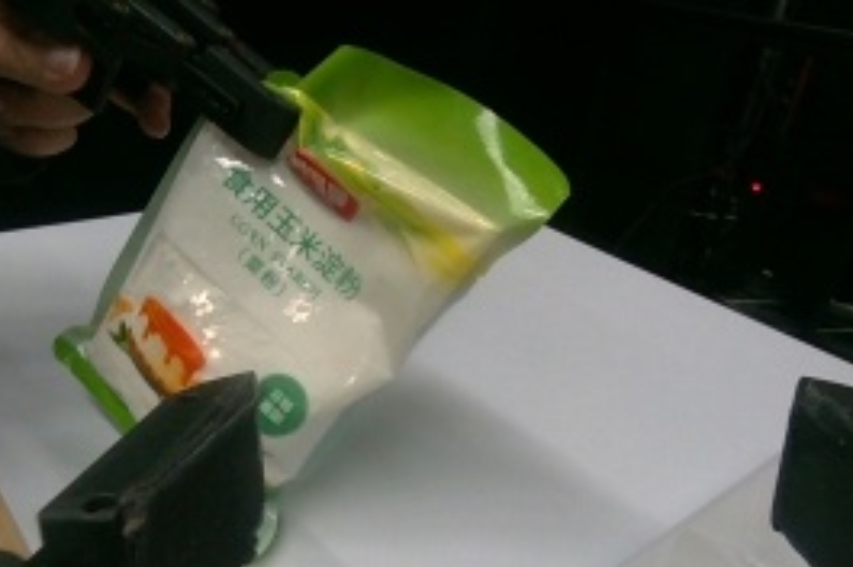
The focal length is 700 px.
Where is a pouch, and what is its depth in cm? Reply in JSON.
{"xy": [297, 275], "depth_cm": 27.5}
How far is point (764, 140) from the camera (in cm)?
205.0
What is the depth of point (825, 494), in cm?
8.9
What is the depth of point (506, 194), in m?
0.246
